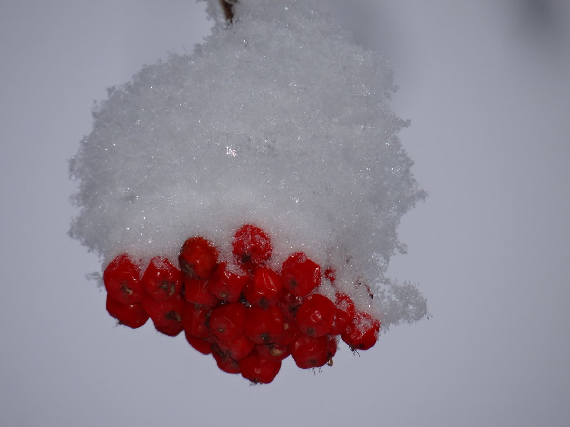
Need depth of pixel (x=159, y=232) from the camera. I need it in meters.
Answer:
0.147 m
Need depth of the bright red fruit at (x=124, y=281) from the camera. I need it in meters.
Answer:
0.143 m
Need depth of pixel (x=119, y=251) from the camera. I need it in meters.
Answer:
0.148 m
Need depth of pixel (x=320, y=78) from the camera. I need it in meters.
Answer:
0.167 m
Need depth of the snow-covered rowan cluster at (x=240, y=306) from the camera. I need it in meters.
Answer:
0.144 m
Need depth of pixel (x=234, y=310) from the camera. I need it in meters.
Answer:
0.143 m
